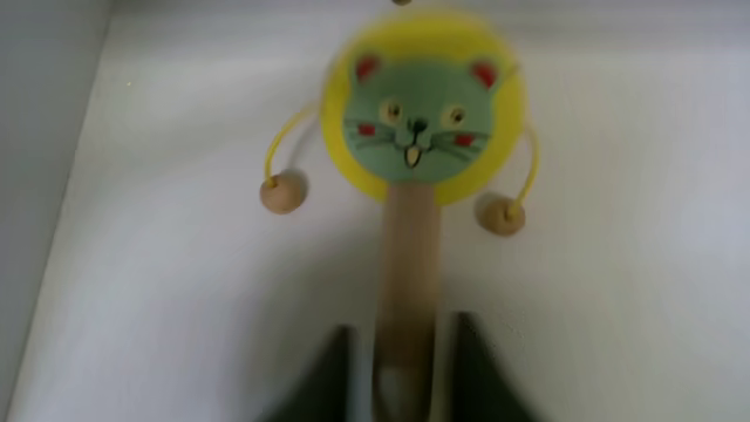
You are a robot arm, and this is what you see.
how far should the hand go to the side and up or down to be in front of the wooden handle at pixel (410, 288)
In the wrist camera view, aligning the jaws with the wooden handle at pixel (410, 288) takes a move of 9 millimetres right and 12 millimetres up.

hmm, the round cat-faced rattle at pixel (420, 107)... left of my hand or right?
The round cat-faced rattle at pixel (420, 107) lies to the gripper's right.

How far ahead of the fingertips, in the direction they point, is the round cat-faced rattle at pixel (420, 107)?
In the pointing direction, the distance still to close between the jaws and the round cat-faced rattle at pixel (420, 107) is 39 millimetres.

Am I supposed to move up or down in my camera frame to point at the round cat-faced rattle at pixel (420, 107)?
Per the wrist feed, pointing the jaws at the round cat-faced rattle at pixel (420, 107) needs a move up.

